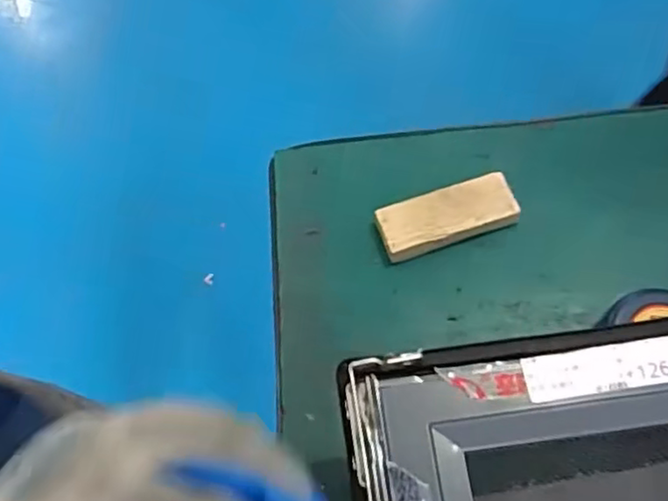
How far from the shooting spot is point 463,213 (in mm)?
451

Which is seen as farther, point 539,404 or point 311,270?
point 311,270

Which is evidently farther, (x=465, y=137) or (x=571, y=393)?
(x=465, y=137)

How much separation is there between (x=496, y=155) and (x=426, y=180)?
5.6 centimetres

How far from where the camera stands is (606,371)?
277 mm

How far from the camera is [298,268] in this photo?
0.468 m

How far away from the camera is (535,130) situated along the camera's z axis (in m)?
0.497

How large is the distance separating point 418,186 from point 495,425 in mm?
245

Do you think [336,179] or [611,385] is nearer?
[611,385]

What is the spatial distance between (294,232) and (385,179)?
3.14 inches

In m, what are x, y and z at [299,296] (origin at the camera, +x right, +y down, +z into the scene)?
(-0.024, 0.032, 0.463)

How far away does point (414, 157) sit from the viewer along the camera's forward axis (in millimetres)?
494

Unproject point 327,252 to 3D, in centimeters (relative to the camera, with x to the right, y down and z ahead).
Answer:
(-0.4, 0.2, 47.4)

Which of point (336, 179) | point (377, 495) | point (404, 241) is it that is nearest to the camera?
point (377, 495)

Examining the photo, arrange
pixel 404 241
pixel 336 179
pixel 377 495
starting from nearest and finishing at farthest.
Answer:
pixel 377 495 → pixel 404 241 → pixel 336 179

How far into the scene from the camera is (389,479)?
26.7 centimetres

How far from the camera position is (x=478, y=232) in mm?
458

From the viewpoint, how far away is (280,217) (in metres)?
0.481

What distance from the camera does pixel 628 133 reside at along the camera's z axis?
0.485 meters

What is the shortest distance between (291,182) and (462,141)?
5.22 inches

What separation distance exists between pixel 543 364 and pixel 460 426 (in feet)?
0.146

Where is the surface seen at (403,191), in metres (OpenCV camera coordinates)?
(0.051, -0.044, 0.487)
